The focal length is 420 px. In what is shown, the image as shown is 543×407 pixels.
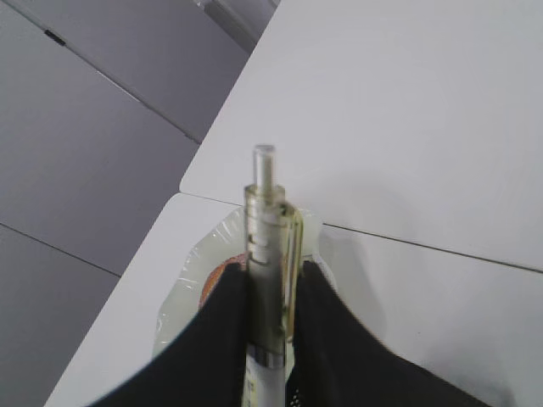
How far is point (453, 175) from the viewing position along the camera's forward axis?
1.151ft

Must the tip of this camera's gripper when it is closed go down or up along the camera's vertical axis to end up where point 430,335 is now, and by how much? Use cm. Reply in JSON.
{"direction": "down", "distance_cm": 7.9}

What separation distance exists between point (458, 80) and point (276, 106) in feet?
0.960

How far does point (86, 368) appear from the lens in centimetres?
62.1

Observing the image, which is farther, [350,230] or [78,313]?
[78,313]

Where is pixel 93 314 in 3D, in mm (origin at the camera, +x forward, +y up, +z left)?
(1095, -331, 469)

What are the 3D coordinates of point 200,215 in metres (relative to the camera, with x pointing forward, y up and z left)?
(0.623, -0.043, 0.109)

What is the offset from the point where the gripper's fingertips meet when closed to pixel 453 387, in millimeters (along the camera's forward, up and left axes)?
(144, -101, -115)

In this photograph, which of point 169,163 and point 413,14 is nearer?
point 413,14

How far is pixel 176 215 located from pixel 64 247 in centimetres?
50.7

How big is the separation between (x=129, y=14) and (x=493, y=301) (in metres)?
1.055

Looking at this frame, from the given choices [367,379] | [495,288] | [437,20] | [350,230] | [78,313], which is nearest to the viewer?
[367,379]

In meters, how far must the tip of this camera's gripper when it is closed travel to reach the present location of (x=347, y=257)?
0.276

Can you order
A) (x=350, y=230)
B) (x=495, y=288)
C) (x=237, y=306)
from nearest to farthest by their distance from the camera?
(x=237, y=306), (x=495, y=288), (x=350, y=230)

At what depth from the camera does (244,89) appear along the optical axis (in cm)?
76.1

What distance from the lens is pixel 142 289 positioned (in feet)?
2.068

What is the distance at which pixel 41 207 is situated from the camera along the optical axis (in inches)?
38.83

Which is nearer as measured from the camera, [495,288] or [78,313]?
[495,288]

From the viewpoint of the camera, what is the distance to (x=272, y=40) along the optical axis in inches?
30.85

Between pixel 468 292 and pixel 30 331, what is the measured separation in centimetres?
105.4

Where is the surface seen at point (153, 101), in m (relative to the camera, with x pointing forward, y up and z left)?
(1.110, 0.229, 0.318)

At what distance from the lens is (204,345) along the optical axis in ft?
0.253

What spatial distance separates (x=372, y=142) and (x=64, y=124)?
817 millimetres

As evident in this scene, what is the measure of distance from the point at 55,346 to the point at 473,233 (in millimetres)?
1074

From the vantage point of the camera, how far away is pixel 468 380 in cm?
26.4

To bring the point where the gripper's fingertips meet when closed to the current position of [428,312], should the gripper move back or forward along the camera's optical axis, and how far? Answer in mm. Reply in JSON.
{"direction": "forward", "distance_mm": 185}

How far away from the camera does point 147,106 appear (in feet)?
3.624
